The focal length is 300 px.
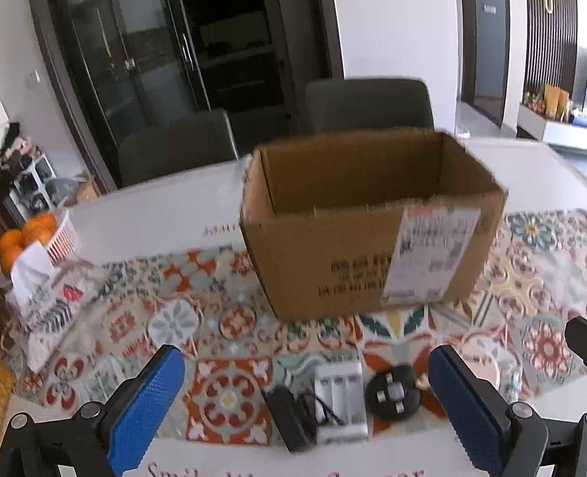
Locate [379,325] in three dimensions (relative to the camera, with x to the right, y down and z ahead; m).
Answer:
(0.095, 0.096, 0.313)

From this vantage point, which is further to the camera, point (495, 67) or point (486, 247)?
point (495, 67)

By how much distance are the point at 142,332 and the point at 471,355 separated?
39.7 cm

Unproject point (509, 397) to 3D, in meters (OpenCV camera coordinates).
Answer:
(0.199, 0.143, 0.192)

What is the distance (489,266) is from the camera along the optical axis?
34.0cm

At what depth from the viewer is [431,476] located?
0.592ft

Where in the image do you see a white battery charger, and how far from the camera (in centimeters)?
(341,400), 25.1 centimeters

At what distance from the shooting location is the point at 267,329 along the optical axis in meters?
0.336

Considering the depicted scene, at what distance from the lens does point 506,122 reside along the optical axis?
2205 mm

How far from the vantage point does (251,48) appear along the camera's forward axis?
9.055 feet

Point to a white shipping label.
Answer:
[436,253]

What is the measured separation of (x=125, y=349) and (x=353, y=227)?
33.5cm

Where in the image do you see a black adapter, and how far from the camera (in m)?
(291, 417), 0.227 m

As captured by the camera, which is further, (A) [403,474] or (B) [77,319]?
(B) [77,319]

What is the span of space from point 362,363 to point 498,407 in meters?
0.240

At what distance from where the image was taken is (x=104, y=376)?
12.26 inches

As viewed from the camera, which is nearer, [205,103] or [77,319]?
[77,319]

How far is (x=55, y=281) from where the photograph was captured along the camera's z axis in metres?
0.377

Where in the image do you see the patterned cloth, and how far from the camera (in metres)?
[548,267], 0.313 metres

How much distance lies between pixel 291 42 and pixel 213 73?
6.445 ft

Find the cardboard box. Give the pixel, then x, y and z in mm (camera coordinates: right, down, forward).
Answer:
[358,243], at (54, 4, 245)

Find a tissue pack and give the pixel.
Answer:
[34, 272]

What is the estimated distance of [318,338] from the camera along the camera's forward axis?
31.6 centimetres
